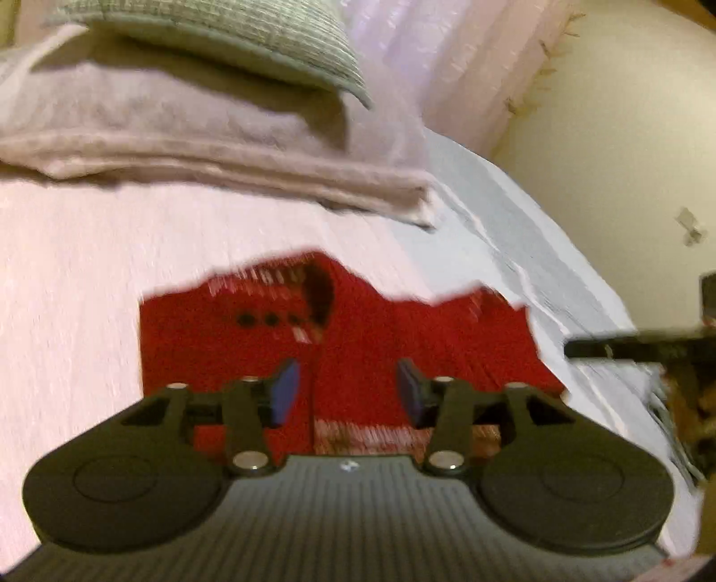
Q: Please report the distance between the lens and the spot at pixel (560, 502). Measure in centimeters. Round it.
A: Close to 4 cm.
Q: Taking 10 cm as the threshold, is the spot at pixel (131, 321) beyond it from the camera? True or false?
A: true
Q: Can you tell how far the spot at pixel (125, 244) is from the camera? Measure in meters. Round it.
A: It's about 0.24 m away.
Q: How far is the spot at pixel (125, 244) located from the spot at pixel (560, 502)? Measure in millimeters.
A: About 325 mm, straight-line.
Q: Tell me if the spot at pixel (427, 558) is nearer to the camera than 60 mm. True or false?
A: true
